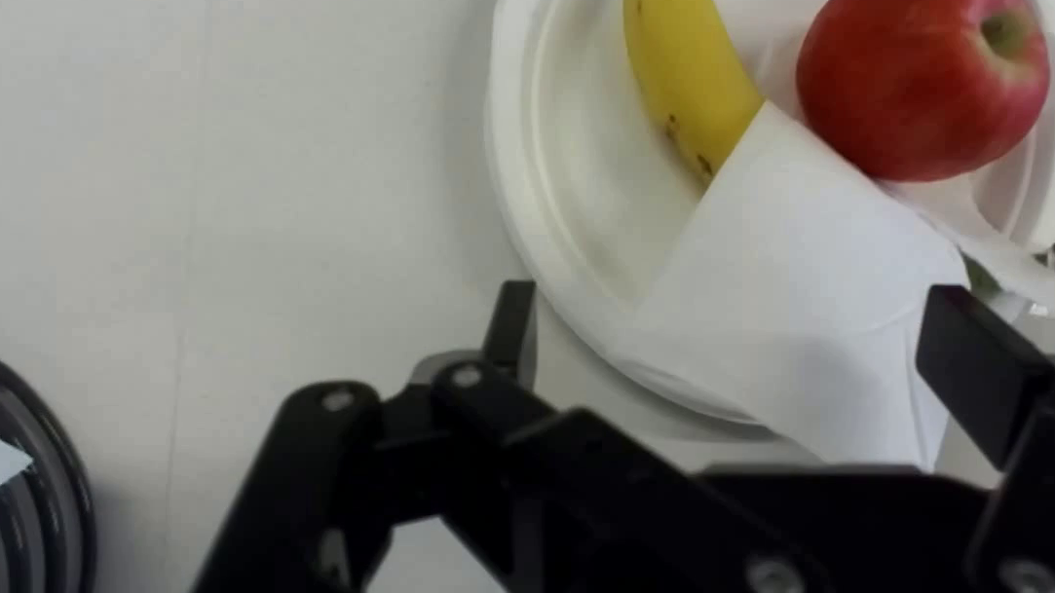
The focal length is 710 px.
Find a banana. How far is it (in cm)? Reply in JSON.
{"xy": [700, 94], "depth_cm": 23.8}
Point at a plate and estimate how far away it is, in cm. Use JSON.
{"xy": [597, 190], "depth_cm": 26.4}
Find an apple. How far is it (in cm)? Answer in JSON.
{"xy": [922, 73], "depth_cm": 21.0}
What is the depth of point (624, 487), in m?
0.084
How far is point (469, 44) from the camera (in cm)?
25.9
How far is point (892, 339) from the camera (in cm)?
19.0
